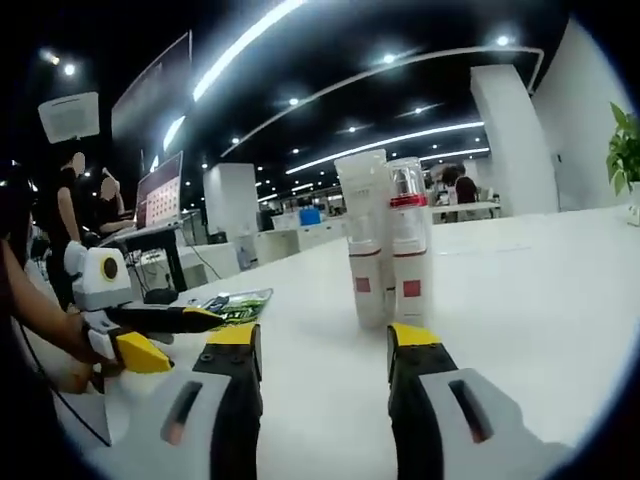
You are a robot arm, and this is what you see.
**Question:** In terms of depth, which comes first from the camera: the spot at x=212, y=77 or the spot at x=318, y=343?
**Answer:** The spot at x=318, y=343.

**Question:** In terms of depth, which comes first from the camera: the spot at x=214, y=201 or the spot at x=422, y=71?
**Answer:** The spot at x=422, y=71.

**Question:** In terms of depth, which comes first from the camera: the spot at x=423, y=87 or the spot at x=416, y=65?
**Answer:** The spot at x=416, y=65.

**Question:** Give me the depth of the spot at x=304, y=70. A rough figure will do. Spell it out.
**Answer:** Two hundred twenty centimetres.

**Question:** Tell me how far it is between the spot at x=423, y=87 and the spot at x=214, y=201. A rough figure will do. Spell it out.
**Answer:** Four hundred eighty-six centimetres.

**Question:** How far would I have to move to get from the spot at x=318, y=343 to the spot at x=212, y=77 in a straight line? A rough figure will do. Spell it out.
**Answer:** Two hundred sixty-four centimetres.

